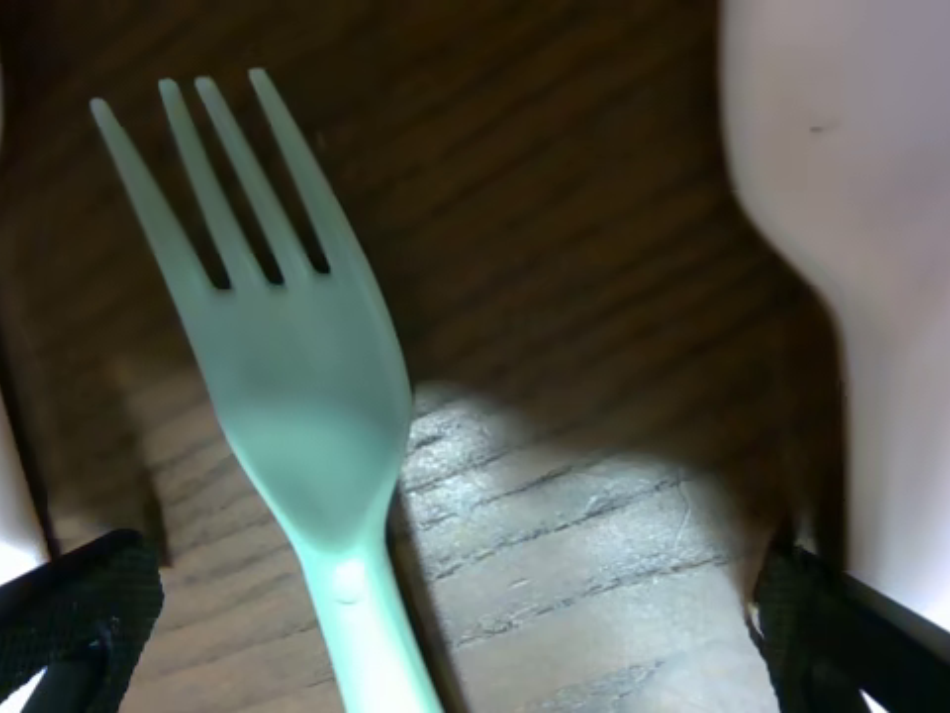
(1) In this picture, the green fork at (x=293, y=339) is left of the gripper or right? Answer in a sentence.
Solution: Relative to the gripper, the green fork is on the left.
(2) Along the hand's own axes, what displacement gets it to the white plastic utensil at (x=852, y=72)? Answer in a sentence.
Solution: Seen from the gripper's frame, the fingertips reach the white plastic utensil at (x=852, y=72) by moving 0.041 m to the right, 0.070 m up and 0.001 m back.
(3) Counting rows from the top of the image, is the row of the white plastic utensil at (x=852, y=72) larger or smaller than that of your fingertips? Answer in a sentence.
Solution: The row number is smaller for the white plastic utensil at (x=852, y=72).
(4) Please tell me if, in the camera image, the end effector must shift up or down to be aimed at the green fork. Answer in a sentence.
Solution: In the wrist camera image, pointing straight at the green fork requires the gripper to move up.
